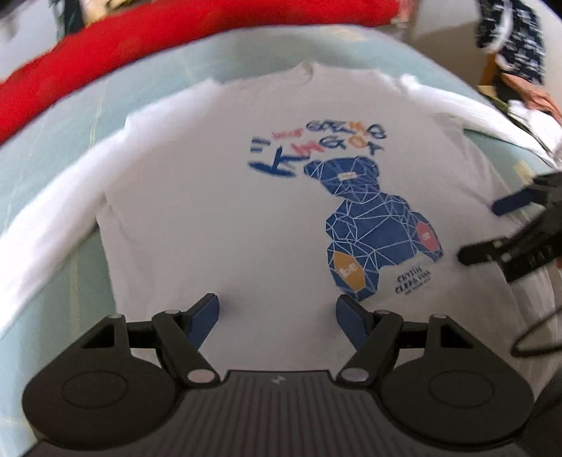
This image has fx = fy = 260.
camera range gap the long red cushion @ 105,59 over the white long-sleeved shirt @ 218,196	147 mm
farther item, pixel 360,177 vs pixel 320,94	pixel 320,94
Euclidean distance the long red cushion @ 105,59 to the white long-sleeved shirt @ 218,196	465 mm
